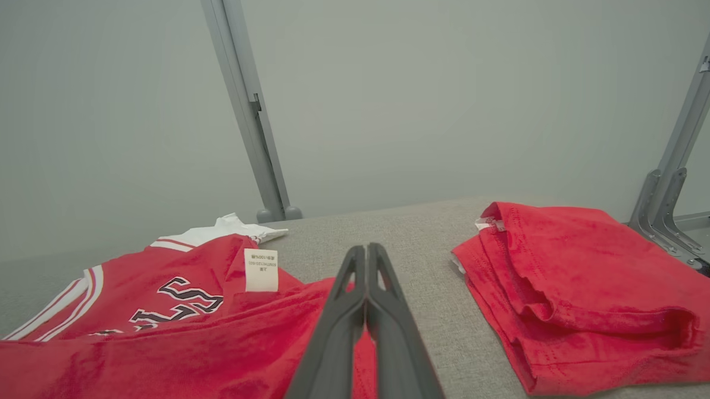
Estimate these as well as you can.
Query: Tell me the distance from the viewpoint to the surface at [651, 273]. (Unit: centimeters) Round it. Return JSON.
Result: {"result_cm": 20}
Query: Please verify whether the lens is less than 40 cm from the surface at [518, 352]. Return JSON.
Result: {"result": true}
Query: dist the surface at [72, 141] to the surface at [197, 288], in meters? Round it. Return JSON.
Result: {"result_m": 0.63}
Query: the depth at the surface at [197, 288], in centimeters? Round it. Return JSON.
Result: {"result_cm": 26}
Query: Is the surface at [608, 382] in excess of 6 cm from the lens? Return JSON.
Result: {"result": true}
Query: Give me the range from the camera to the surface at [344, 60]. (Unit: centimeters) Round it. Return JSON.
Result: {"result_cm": 59}
